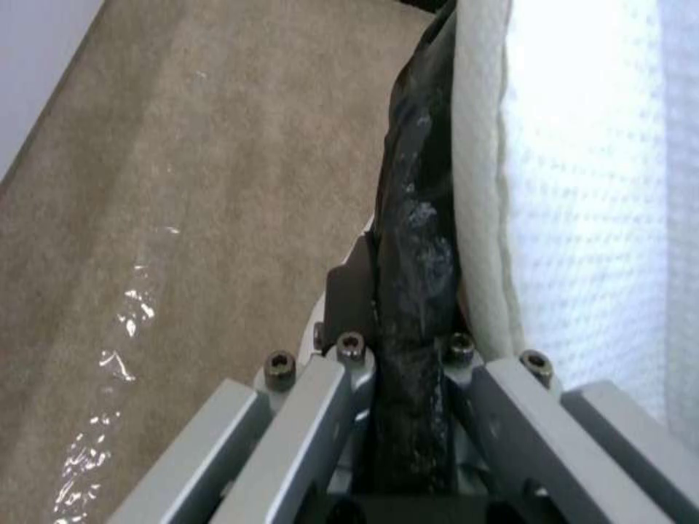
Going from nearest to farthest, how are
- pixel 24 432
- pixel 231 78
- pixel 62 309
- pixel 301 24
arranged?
pixel 24 432 < pixel 62 309 < pixel 231 78 < pixel 301 24

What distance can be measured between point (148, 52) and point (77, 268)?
366 millimetres

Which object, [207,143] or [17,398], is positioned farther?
[207,143]

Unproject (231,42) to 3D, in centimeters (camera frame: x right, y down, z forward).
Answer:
(-24.9, -35.6, 75.6)

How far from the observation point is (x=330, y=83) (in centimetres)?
78.4

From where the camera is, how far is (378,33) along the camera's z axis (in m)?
0.902

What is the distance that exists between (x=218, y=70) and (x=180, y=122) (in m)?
0.130

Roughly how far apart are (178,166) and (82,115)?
0.174 metres

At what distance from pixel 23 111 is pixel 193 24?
1.126 feet

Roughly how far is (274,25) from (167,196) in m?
0.419

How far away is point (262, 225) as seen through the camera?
1.999ft

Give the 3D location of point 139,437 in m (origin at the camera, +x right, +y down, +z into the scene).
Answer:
(-0.266, 0.166, 0.450)

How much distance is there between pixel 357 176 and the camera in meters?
0.705

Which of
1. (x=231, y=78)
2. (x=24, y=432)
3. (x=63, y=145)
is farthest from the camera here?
(x=231, y=78)

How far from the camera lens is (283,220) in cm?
62.3

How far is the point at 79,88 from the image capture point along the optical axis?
2.032ft

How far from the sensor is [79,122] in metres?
0.595

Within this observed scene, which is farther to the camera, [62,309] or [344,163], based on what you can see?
[344,163]

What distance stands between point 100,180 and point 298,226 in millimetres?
320

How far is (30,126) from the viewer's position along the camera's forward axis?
0.548 m

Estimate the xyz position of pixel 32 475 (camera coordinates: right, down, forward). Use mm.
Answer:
(-366, 184, 409)

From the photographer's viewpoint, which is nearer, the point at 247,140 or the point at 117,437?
the point at 117,437

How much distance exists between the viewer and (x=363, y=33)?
883 millimetres
